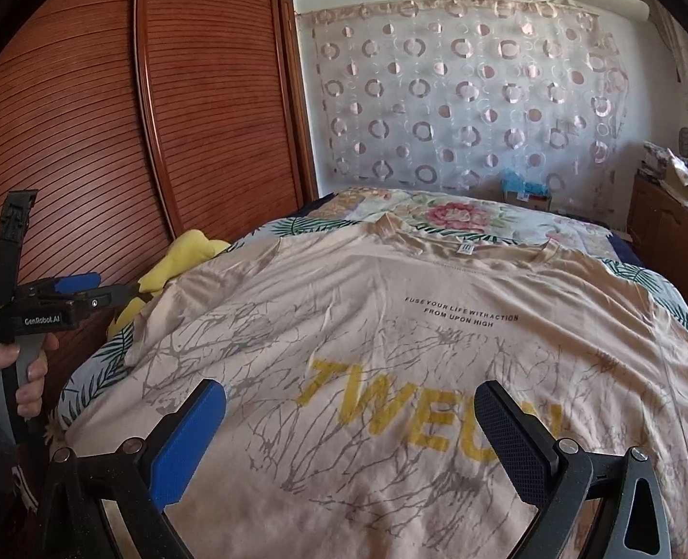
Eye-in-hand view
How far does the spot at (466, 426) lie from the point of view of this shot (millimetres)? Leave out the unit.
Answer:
152
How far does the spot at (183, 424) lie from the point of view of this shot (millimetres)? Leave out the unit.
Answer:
74
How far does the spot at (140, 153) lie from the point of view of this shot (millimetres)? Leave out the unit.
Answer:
674
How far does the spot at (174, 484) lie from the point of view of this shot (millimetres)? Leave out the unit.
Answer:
59
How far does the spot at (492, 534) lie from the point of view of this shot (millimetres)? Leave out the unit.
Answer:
90
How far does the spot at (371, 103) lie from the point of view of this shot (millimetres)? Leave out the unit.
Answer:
1841
